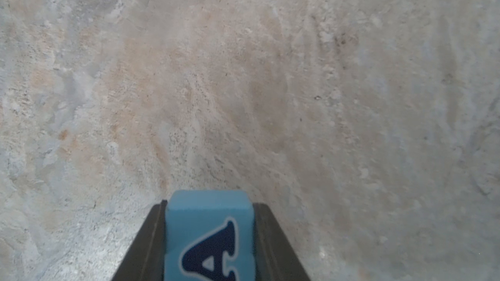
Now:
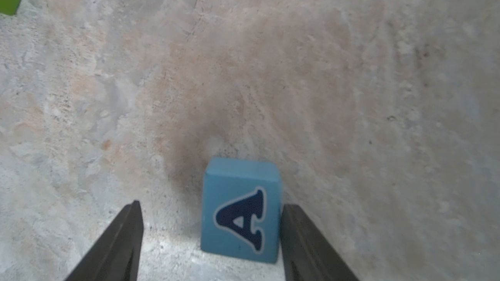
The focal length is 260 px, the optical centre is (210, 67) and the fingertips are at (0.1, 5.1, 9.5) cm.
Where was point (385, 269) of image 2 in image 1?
[317, 234]
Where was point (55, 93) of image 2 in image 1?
[15, 87]
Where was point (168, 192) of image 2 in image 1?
[122, 176]
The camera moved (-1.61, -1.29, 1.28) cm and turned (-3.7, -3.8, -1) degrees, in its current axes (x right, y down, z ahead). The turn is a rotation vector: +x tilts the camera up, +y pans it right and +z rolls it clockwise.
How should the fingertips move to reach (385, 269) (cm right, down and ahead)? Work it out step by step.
In image 1: (317, 234)
Lens distortion: small
Corrected for the turn = (317, 234) rotated by (3.7, 3.8, 1) degrees = (330, 218)
Shift in x = 330 − 385 = -55 px
Pixels from centre = 330 − 210 = 120 px
Depth = (focal length × move right − pixels from centre × move ahead) / shift = (260 × (-1.61) − 120 × 1.28) / (-55) = (-418.6 − 153.6) / (-55) = -572.2 / (-55) = 10.4 cm
Right of the camera ≈ 7.0 cm
Down from the camera ≈ 7.5 cm
Offset = (right, down, depth) − fingertips = (7.0, 7.5, 10.4) − (0.1, 5.1, 9.5) = (6.9, 2.4, 0.9) cm
Between the fingers? no
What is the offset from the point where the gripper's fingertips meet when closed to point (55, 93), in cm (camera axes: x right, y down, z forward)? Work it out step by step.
In image 1: (15, 87)
Lens distortion: small
Corrected for the turn = (15, 87) rotated by (3.7, 3.8, 1) degrees = (41, 67)
Shift in y = 67 − 93 = -26 px
Pixels from centre = 67 − 67 = 0 px
Depth = (focal length × move down − pixels from centre × move ahead) / shift = (260 × (-1.29) − 0 × 1.28) / (-26) = (-335.4 − 0) / (-26) = -335.4 / (-26) = 12.9 cm
Right of the camera = (x − centre x) × depth / focal length = (55 − 210) × 12.9 / 260 = -7.7 cm
Down from the camera = (y − centre y) × depth / focal length = (93 − 67) × 12.9 / 260 = 1.3 cm
Offset = (right, down, depth) − fingertips = (-7.7, 1.3, 12.9) − (0.1, 5.1, 9.5) = (-7.8, -3.8, 3.4) cm
Between the fingers? no
